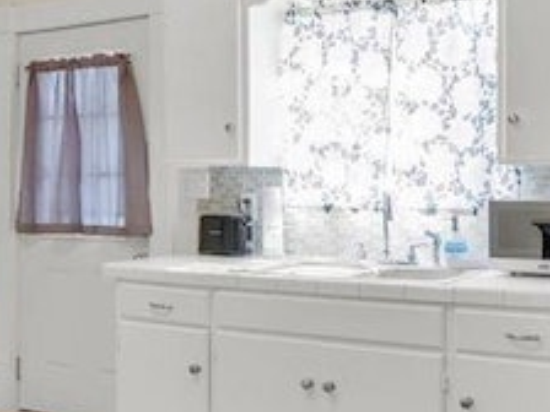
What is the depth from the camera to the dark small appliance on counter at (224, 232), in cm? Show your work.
Edge pixels: (197, 235), (251, 235)
True size across the line of sight ≈ 23.6 cm
Apparent size = 251 − 197 = 54 px
Focal length ≈ 910 px
Distance = focal length × true size ÷ apparent size = 910 × 23.6 ÷ 54 = 397.7 cm
